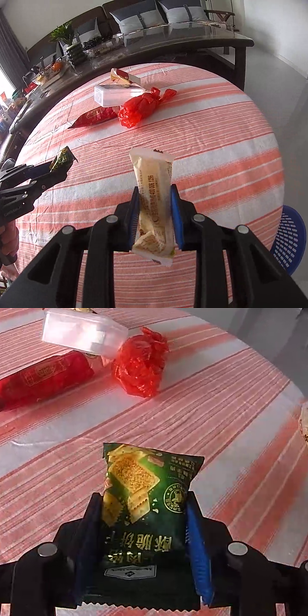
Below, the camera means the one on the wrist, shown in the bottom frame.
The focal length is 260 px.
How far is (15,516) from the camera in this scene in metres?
0.15

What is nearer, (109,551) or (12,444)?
(109,551)

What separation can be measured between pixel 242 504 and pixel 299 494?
6.9cm

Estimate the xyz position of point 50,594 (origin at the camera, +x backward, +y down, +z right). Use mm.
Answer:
(-64, 39, -29)

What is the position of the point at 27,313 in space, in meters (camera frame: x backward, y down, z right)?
(-0.285, -0.201, -0.174)

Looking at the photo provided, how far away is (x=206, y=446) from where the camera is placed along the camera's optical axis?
22.2 centimetres

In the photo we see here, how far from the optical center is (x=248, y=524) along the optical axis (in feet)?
0.61

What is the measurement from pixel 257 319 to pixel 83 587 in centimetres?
228.1

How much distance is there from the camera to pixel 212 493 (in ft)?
0.64

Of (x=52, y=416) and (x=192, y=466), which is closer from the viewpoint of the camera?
(x=192, y=466)

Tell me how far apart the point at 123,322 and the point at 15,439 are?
230 millimetres

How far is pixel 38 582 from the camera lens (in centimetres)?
6.4

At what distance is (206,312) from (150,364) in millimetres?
1660

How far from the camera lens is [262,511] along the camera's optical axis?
7.76 inches

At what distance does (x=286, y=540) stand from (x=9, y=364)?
304 mm

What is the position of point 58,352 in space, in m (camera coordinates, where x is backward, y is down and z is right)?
(-0.250, -0.117, -0.103)

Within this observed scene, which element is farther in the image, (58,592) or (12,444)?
(12,444)

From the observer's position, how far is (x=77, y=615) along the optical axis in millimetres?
126

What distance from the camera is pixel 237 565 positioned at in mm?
74

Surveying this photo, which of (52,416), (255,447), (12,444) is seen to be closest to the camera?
(12,444)

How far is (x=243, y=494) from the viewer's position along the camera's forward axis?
0.20 meters

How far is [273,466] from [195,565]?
17.2 cm

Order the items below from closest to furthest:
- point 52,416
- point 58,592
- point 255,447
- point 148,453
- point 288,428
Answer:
point 58,592 → point 148,453 → point 52,416 → point 255,447 → point 288,428
